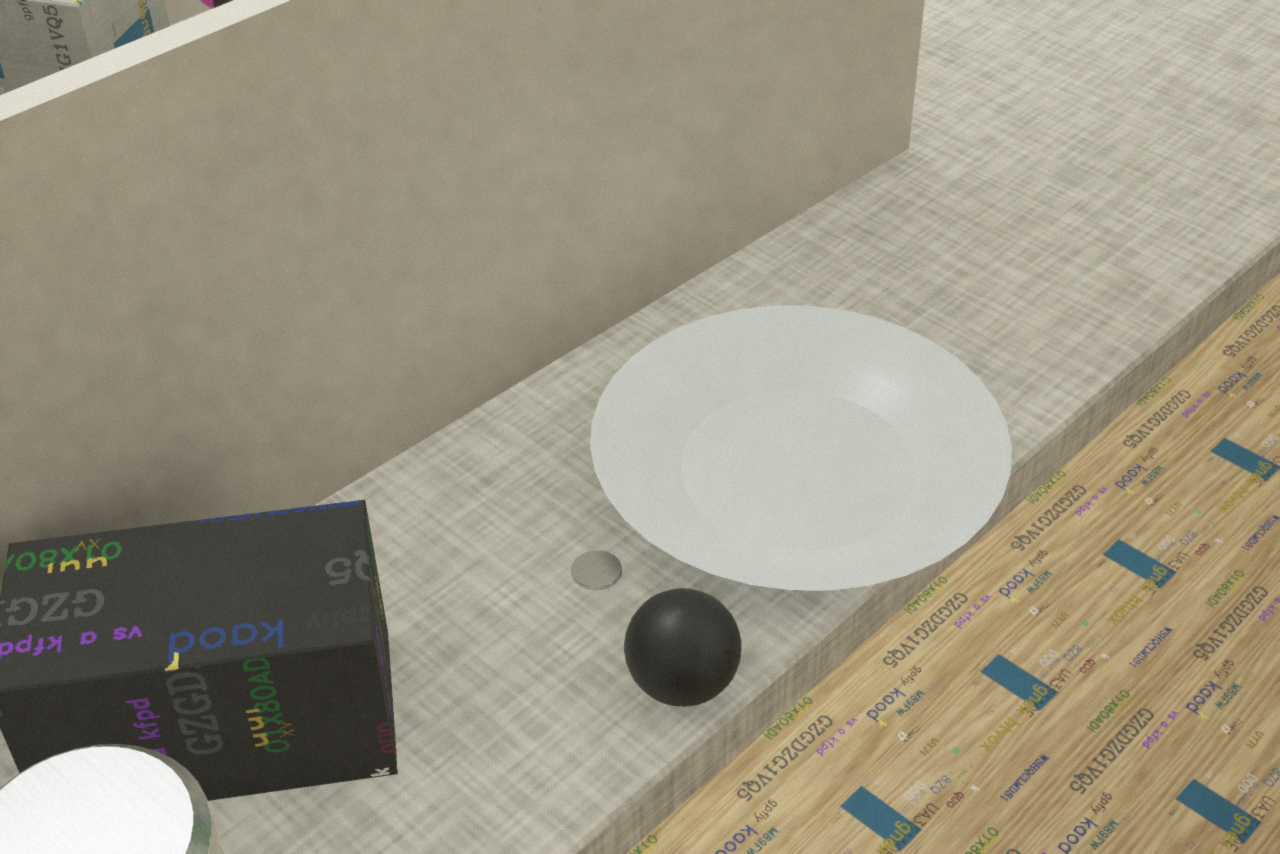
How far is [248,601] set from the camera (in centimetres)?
56.9

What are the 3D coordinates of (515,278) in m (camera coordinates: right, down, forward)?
(-0.053, -0.063, 0.725)

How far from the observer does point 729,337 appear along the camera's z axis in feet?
2.480

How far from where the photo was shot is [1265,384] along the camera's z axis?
2.009 m

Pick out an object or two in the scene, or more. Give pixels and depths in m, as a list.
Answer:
- plate [801, 448]: 0.721 m
- ball [682, 647]: 0.597 m

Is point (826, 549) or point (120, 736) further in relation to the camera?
point (826, 549)

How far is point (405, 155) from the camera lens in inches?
25.37

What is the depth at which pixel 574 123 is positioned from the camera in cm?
70.3

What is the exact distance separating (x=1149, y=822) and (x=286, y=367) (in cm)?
115.5

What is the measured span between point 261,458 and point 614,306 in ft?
0.626

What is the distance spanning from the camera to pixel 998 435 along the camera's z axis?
70.0cm

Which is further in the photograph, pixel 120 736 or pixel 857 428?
pixel 857 428

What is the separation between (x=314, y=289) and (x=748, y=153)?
24.4 cm

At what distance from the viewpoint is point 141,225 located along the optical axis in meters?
0.574

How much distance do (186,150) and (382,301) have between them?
122mm

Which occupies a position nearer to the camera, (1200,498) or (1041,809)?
(1041,809)

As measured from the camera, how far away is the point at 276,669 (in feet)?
1.826

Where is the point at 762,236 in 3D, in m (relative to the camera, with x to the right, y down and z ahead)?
(0.061, -0.094, 0.841)
